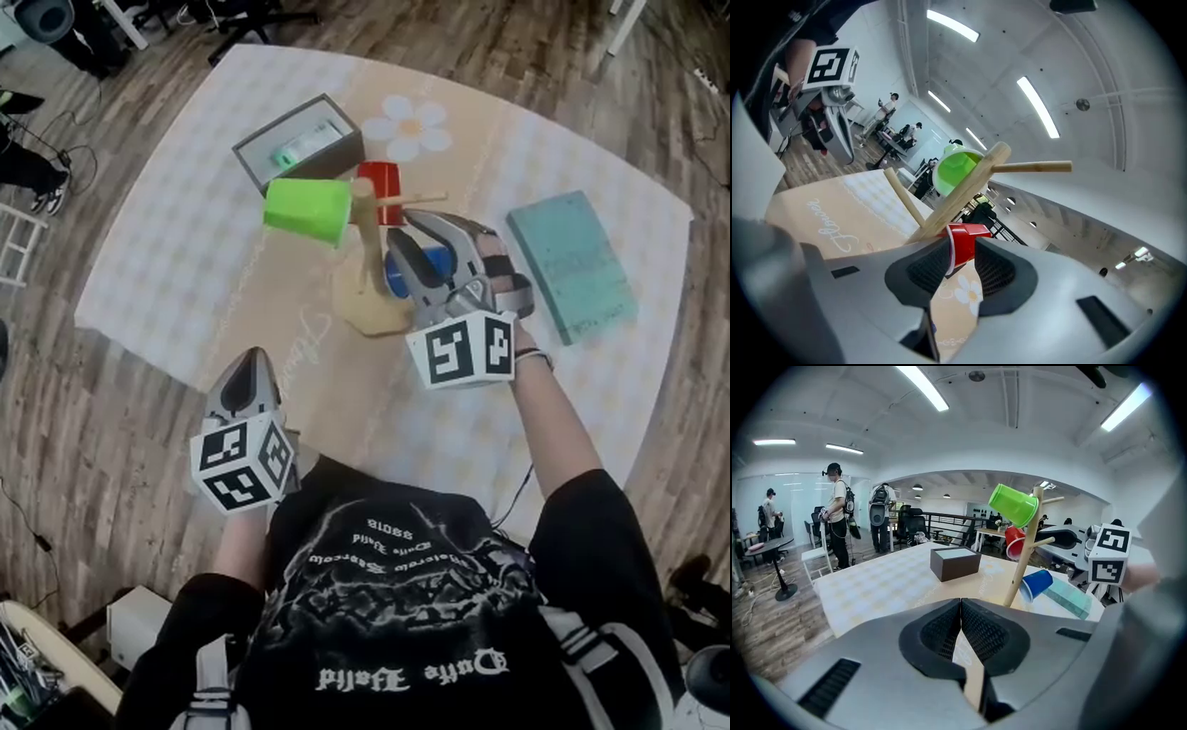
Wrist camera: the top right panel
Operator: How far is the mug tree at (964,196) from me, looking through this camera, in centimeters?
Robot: Somewhere near 10.8cm.
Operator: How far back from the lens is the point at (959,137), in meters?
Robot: 5.901m, roughly.
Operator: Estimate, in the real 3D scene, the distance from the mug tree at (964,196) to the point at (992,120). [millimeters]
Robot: roughly 4931mm
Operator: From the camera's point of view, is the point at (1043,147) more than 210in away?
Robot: no
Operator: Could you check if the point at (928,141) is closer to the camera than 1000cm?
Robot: yes
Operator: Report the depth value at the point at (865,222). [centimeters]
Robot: It's 24.8cm away.
